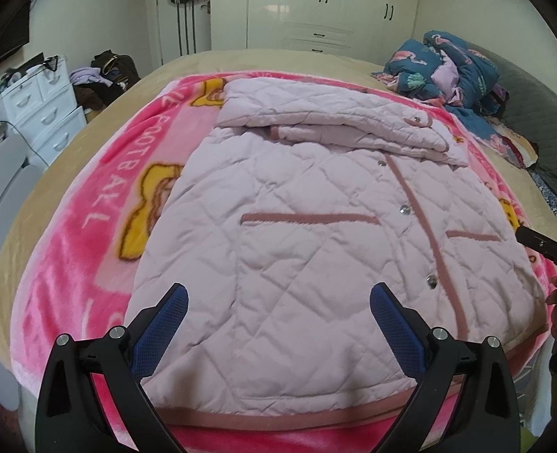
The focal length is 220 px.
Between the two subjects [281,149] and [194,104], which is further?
[194,104]

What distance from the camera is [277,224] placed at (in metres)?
0.21

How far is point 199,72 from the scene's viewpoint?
0.73 meters

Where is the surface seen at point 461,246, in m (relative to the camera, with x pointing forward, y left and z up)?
(0.209, -0.227, -0.025)

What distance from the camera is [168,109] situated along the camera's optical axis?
1.424 ft

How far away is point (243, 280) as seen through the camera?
174 mm

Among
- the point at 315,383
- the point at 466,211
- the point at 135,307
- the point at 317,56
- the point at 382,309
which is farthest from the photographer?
the point at 317,56

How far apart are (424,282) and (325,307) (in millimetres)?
111

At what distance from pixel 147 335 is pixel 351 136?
359 mm

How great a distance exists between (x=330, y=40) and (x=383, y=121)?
2.53 meters

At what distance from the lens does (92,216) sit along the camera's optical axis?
0.23 metres

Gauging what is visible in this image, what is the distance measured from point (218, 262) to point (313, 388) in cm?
12.7

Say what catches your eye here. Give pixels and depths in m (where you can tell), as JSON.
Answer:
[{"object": "pale pink quilted jacket", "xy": [314, 226], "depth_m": 0.213}, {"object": "pink cartoon blanket", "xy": [96, 211], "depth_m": 0.236}, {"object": "dark bag", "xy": [114, 66]}, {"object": "beige bed", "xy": [285, 59], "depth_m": 0.990}]

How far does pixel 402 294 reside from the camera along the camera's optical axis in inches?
6.72

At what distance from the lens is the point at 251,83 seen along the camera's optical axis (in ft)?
1.24

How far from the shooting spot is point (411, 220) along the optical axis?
0.23 metres

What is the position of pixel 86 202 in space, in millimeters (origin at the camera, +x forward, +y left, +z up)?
(243, 289, 36)

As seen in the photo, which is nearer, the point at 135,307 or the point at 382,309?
the point at 382,309
